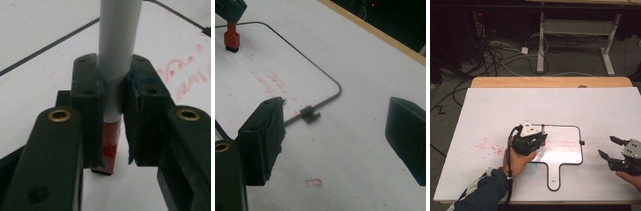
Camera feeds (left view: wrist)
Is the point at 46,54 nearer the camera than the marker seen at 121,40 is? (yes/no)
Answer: No.
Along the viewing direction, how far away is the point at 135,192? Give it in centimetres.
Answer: Around 13 centimetres.
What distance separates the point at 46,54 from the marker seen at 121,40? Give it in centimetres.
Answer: Around 11 centimetres.
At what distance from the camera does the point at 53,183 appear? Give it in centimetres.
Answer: Around 5 centimetres.
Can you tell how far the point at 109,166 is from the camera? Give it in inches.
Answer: Around 5 inches.
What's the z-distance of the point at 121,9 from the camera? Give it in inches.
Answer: Around 3 inches.
